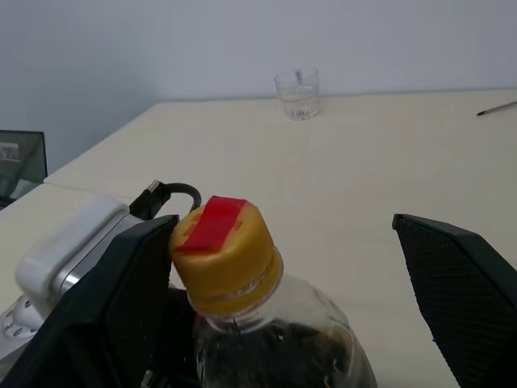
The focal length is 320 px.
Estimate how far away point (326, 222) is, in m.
0.378
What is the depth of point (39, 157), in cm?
81.6
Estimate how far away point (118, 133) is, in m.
0.802
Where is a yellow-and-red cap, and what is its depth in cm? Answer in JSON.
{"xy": [226, 254], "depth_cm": 8.1}
